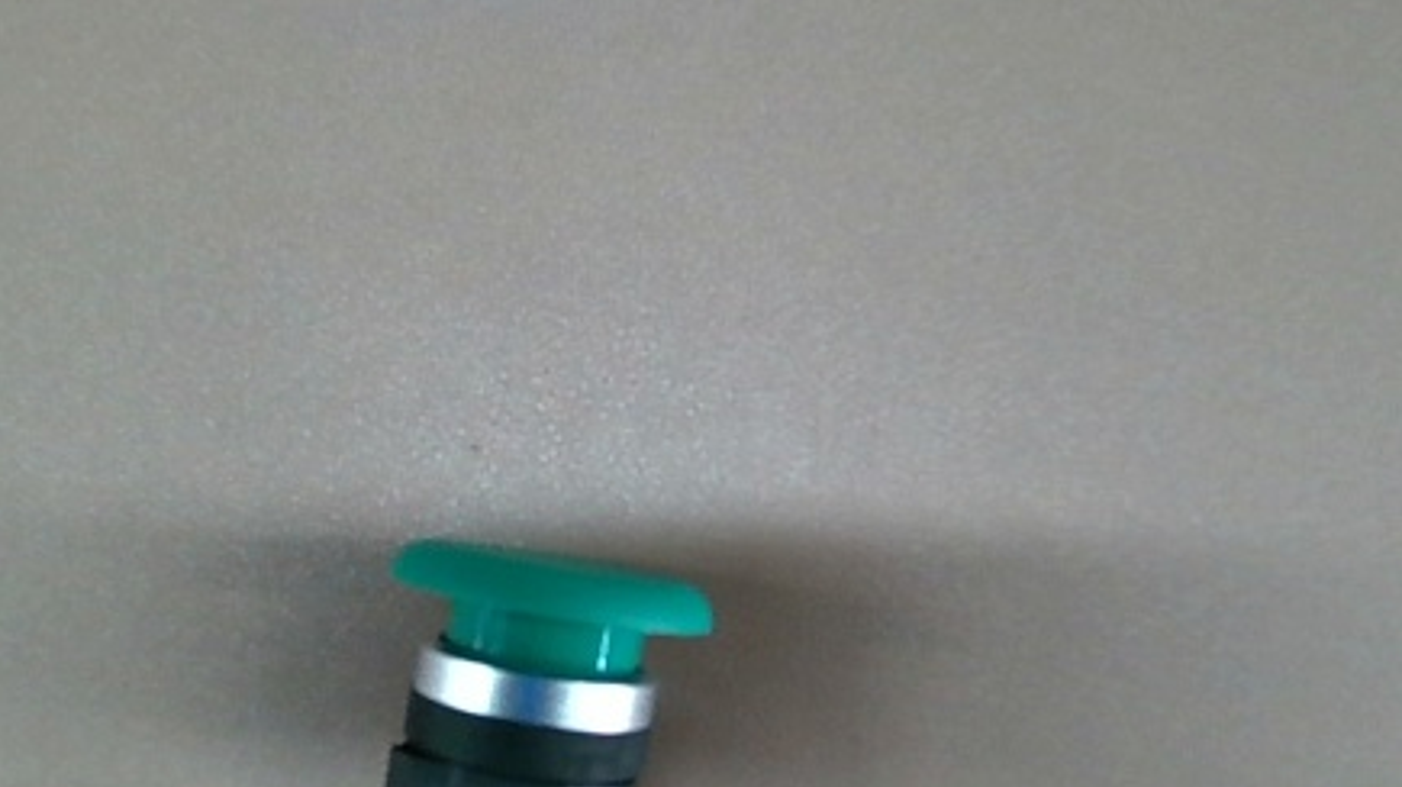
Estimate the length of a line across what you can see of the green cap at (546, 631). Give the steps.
Actual size ≈ 1.3 cm
Endpoints: (539, 671), (559, 560)
Size in pixels = √((559 − 539)² + (671 − 560)²) = 113 px
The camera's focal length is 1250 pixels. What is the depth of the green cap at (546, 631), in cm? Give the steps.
Distance from the camera = focal length × actual size / size in pixels = 1250 × 1.3 / 113 = 14.4 cm
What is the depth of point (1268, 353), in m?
0.166
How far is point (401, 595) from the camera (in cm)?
17.1
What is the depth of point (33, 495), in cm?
17.2
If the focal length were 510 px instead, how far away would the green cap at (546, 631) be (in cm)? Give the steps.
Distance from the camera = focal length × actual size / size in pixels = 510 × 1.3 / 113 = 5.9 cm
